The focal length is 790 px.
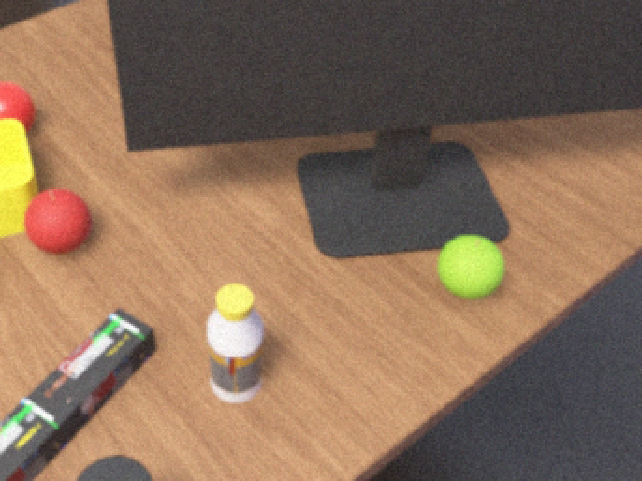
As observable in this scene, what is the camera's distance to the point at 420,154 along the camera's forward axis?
35.52 inches

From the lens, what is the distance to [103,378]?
27.65 inches

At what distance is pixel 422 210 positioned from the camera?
91.6 centimetres

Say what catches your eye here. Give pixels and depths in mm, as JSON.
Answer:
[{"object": "box", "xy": [58, 408], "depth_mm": 678}]

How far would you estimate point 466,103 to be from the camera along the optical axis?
2.782ft

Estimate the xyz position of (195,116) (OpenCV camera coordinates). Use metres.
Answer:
(-0.126, -0.125, 0.788)

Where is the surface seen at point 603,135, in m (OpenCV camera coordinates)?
(0.356, -0.134, 1.045)

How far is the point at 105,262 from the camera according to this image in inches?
33.19

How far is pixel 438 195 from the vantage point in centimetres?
93.4

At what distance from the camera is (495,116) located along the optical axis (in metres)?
0.870

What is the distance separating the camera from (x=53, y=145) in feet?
3.182

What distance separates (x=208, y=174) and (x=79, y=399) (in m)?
0.351

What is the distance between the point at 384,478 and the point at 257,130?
78.7 centimetres

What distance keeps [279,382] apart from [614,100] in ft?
1.551
